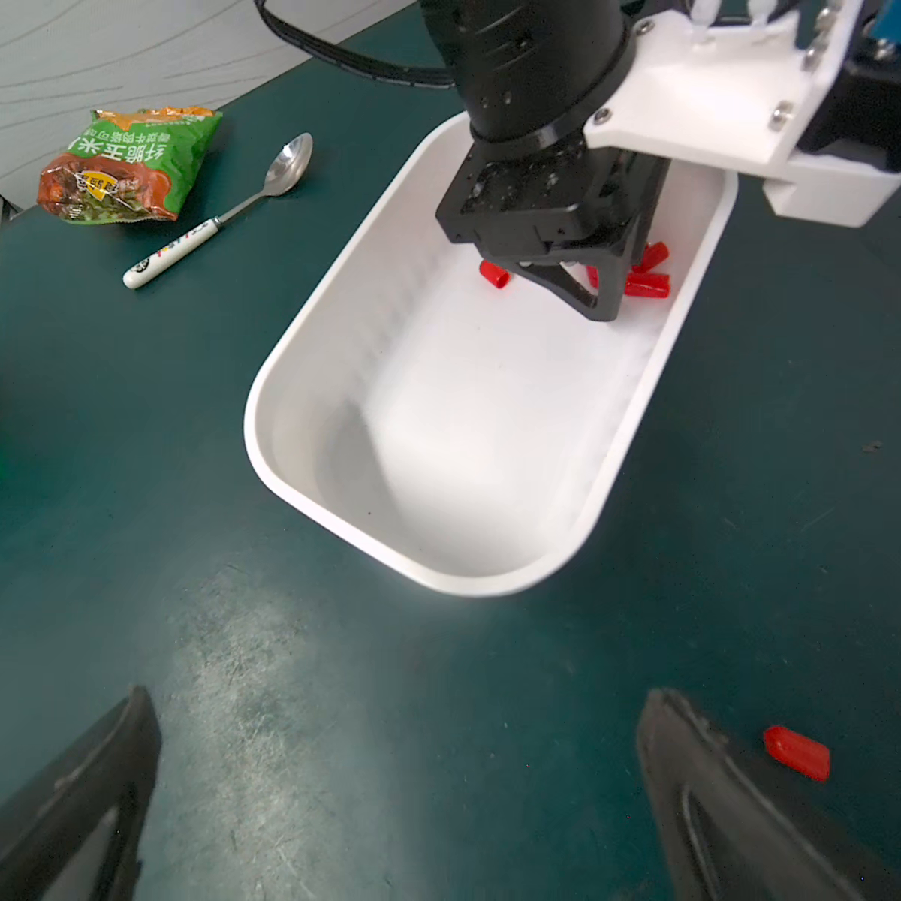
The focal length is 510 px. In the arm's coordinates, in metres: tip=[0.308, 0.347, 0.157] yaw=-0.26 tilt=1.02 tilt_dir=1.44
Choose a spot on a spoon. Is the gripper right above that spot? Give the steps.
Spoon: pixel (218, 223)
Where the gripper would land: (460, 751)
Offset right in the image ≈ -0.175 m
Offset up in the image ≈ 0.355 m
Image right, in the arm's axes = (cos(yaw), sin(yaw)) = (cos(-0.26), sin(-0.26)) = (0.966, -0.257)
Image up, in the arm's axes = (-sin(yaw), cos(yaw)) = (0.257, 0.966)
Move = offset right × image right + offset up × image up = -0.175 × (0.966, -0.257) + 0.355 × (0.257, 0.966) = (-0.078, 0.388) m
New position = tip + move = (0.308, 0.347) + (-0.078, 0.388) = (0.230, 0.735) m
Distance to move = √((-0.078)² + 0.388²) = 0.396 m
Lined up (within 0.02 m)? 0.396 ≥ 0.02, so no
